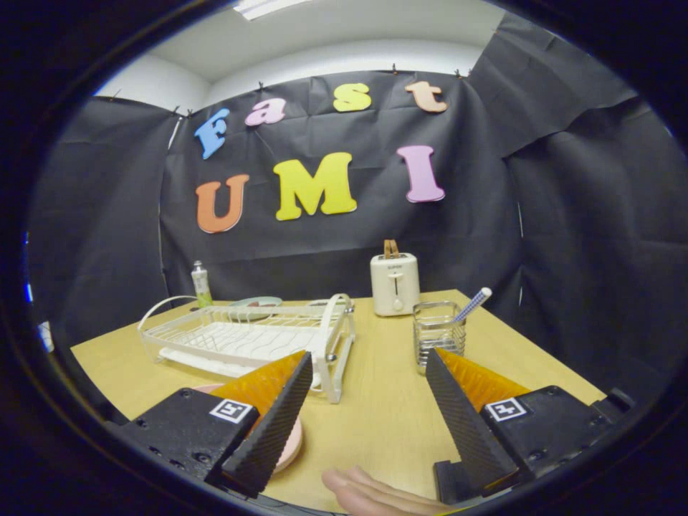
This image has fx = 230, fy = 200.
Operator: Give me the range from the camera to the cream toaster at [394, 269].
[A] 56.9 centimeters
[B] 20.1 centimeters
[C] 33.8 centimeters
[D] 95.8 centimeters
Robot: [A]
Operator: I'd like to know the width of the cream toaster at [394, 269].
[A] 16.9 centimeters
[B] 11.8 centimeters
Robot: [B]
